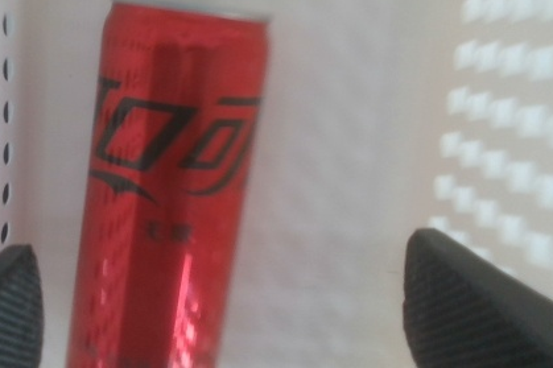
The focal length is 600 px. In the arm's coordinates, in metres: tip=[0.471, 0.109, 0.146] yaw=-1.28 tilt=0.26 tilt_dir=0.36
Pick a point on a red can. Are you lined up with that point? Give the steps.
Red can: pixel (176, 176)
Spot straight below the gripper: (226, 198)
Offset right in the picture ≈ -0.016 m
Offset up in the picture ≈ 0.009 m
Picture right, in the arm's axes = (cos(yaw), sin(yaw)) = (cos(-1.28), sin(-1.28)) = (0.287, -0.958)
Picture up, in the arm's axes = (-sin(yaw), cos(yaw)) = (0.958, 0.287)
Move = offset right · picture right + offset up · picture up = -0.016 · (0.287, -0.958) + 0.009 · (0.958, 0.287) = (0.004, 0.018) m
Target = tip + move = (0.471, 0.109) + (0.004, 0.018) = (0.475, 0.127) m
Distance to move = √(0.004² + 0.018²) = 0.018 m
Lined up (within 0.02 m)? 0.018 < 0.02, so yes
